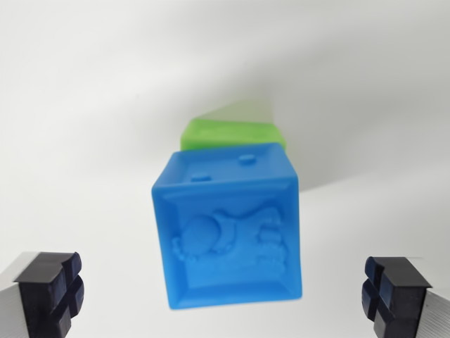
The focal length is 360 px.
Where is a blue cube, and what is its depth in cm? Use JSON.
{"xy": [226, 202], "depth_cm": 13.3}
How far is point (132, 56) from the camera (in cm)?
21.6
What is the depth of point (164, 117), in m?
0.23
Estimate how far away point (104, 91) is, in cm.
22.2
